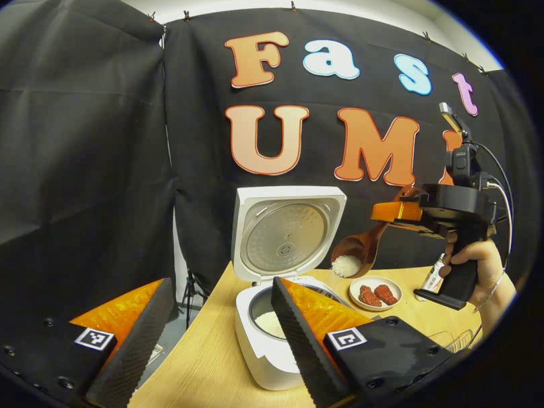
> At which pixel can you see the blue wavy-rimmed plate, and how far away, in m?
I can't spot any blue wavy-rimmed plate.
> In this image, is the plate over 0.39 meters away from the camera? Reply YES or NO.
YES
> Any wooden spoon in view? Reply YES or NO.
YES
